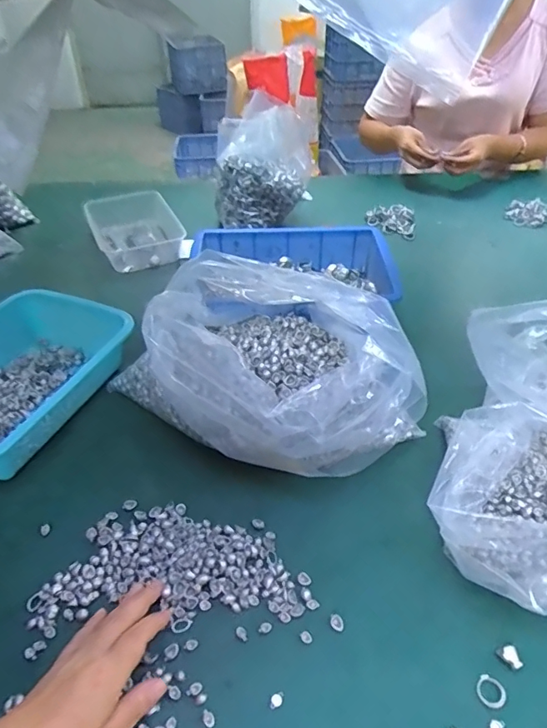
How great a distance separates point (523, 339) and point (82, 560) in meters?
0.53

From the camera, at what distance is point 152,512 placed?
51.1 cm

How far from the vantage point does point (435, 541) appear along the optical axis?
481 mm

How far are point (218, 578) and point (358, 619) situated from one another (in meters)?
0.13

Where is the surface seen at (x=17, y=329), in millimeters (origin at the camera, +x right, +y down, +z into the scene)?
(-365, -49, 705)

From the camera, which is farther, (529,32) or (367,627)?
(529,32)

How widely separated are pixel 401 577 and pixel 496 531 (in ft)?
0.31

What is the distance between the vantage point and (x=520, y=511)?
43.2 centimetres

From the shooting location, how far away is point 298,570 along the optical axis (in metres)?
0.46

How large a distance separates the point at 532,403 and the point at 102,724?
1.484 ft

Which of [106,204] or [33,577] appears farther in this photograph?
[106,204]

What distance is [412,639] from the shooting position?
413mm

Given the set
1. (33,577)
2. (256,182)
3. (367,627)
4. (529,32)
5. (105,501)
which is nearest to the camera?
(367,627)

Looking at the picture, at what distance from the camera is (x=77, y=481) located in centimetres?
54.9

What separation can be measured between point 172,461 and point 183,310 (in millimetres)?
178

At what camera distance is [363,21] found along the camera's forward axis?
0.29 metres

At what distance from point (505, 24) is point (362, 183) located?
0.41 m

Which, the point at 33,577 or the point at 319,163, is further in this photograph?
the point at 319,163

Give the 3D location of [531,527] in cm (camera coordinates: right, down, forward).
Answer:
(21.9, 13.9, 42.2)

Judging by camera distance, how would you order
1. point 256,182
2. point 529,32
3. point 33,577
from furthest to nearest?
1. point 529,32
2. point 256,182
3. point 33,577

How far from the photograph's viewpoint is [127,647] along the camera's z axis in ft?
1.26

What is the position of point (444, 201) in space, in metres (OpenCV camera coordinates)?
(0.357, -0.339, 1.038)

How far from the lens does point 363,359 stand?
0.47 meters
